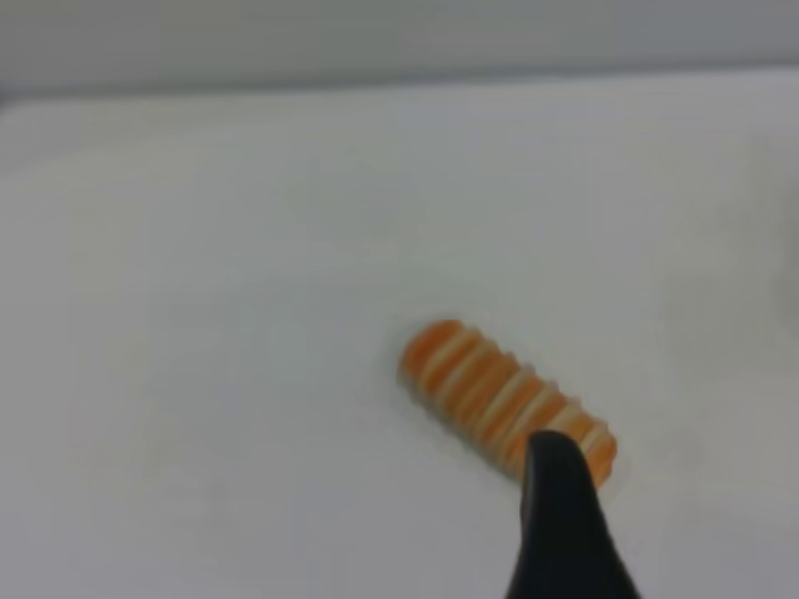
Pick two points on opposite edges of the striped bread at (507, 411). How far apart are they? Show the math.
Actual size ≈ 5.4 cm
Endpoints: (479, 449), (536, 373)
Apparent size = √((536 − 479)² + (449 − 373)²) = 95 px
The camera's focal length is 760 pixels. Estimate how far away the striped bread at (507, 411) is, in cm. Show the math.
Distance from the camera = focal length × actual size / apparent size = 760 × 5.4 / 95 = 43.2 cm
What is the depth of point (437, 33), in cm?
62.9
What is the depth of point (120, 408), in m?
0.454
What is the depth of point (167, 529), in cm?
41.1
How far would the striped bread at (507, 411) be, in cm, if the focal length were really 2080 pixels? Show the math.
Distance from the camera = focal length × actual size / apparent size = 2080 × 5.4 / 95 = 118.2 cm
